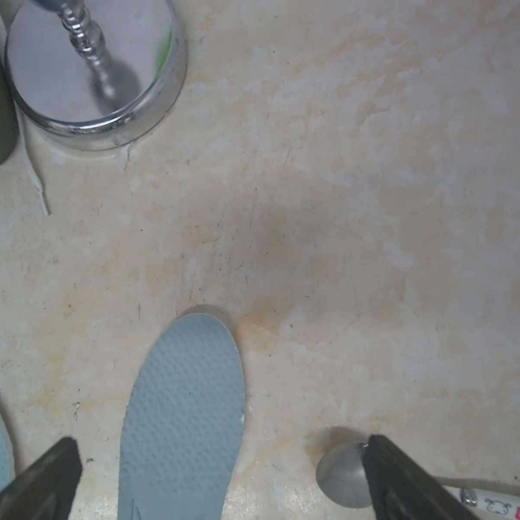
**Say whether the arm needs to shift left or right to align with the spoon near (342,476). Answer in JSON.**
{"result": "right"}

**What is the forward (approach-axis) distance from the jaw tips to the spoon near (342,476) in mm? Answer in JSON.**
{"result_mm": 44}

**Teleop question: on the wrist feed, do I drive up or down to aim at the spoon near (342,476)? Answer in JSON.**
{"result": "down"}

